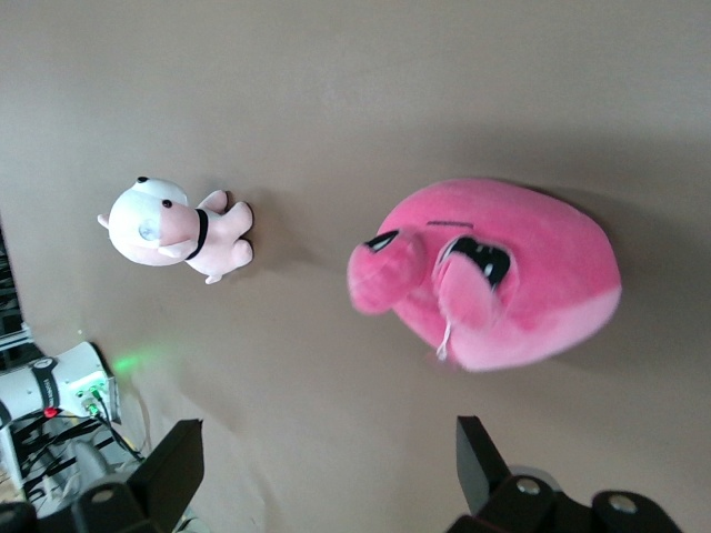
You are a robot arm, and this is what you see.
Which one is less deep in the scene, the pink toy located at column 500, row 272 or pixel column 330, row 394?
The pink toy located at column 500, row 272.
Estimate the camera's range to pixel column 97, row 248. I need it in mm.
1015 millimeters.
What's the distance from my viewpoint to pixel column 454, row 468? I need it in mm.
502 millimeters.
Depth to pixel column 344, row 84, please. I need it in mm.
469 millimeters.
